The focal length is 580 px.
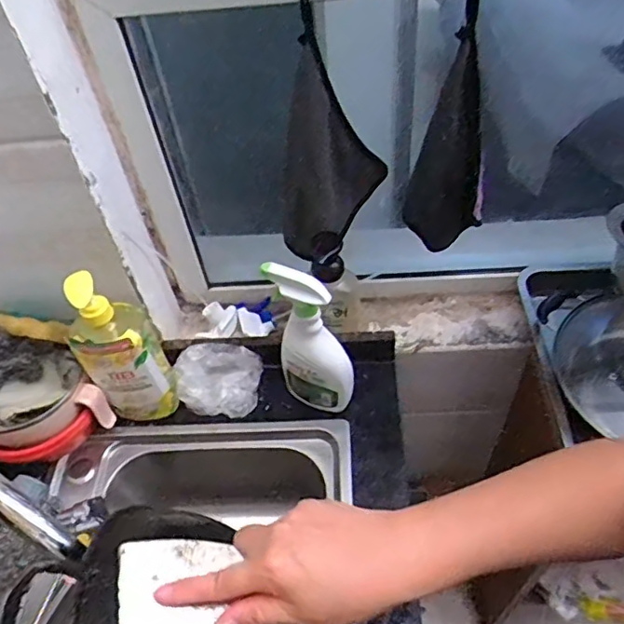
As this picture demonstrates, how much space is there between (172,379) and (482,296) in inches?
19.88

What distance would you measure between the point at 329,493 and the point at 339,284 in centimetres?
28.9

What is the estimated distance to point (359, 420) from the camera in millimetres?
923

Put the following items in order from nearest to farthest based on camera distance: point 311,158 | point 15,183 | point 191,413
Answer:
point 15,183
point 311,158
point 191,413

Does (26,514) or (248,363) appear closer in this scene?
(26,514)

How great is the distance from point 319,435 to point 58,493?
371 millimetres

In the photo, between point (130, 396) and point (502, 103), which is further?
point (502, 103)

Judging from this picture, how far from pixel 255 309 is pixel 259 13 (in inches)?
18.56

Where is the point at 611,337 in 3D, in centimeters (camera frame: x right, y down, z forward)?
(42.1, 3.6, 80.9)

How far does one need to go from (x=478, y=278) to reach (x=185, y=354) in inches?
18.64

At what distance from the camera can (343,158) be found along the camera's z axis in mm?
747

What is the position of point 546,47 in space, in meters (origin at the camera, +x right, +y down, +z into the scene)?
(0.349, -0.393, 0.858)

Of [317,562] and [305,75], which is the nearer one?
[317,562]

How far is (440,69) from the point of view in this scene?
1.092 m

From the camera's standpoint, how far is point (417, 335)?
0.910 metres

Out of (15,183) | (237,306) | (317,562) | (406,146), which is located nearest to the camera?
(317,562)

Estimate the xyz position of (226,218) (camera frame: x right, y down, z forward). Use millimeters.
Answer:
(-140, -154, 948)

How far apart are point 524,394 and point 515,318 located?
5.62 inches

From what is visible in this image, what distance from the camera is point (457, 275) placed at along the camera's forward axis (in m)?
0.918

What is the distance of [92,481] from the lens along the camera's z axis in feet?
2.613

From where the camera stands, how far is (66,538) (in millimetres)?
436

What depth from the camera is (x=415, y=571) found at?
0.348 m

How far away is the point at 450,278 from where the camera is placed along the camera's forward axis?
3.016 feet
